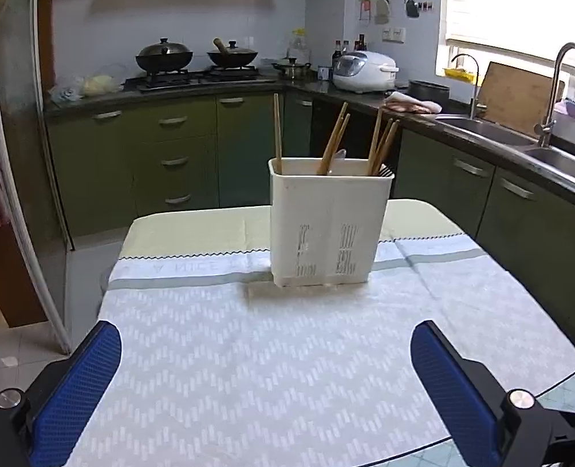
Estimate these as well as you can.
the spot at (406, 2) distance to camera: 61.0 in
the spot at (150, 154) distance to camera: 65.3 in
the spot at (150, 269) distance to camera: 18.8 in
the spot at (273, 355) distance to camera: 14.3 in
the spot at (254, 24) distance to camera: 81.9 in
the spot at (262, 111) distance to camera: 72.5 in
